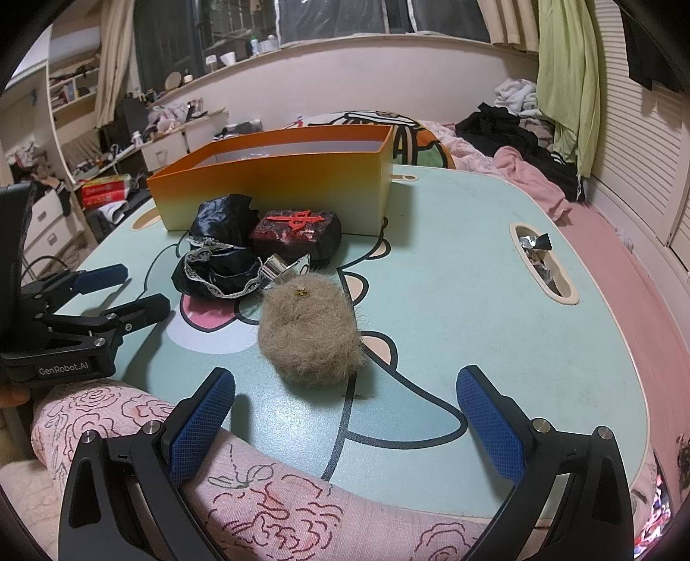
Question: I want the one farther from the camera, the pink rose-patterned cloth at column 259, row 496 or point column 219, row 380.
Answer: Point column 219, row 380.

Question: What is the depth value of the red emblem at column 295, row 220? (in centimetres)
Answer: About 17.3 centimetres.

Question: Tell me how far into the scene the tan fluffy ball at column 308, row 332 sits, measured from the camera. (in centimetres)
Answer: About 10.6 centimetres.

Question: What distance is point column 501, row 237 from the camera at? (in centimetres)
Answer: About 19.4 centimetres.

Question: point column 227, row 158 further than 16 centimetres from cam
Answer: Yes.

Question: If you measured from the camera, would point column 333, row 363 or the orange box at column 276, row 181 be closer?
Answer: Point column 333, row 363.

